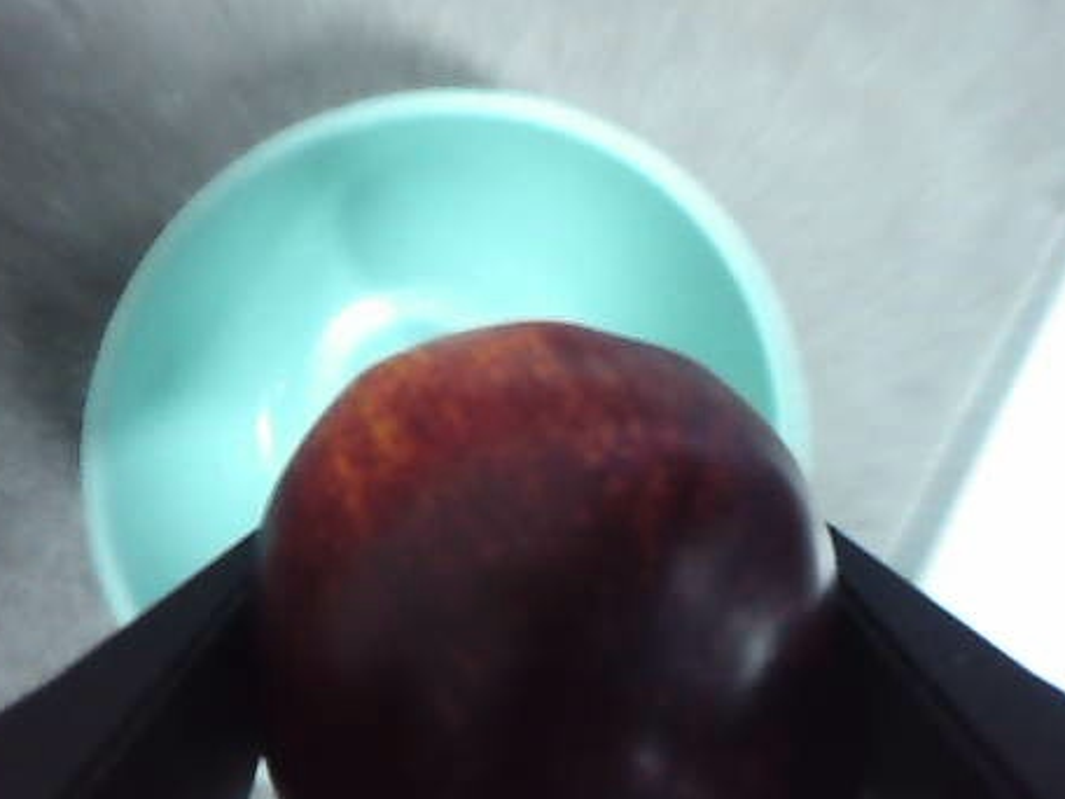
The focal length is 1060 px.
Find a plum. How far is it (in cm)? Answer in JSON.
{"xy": [547, 594], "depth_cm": 8.6}
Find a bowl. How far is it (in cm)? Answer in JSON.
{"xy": [409, 269], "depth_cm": 23.4}
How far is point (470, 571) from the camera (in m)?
0.09
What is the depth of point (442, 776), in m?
0.09
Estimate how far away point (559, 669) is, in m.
0.09
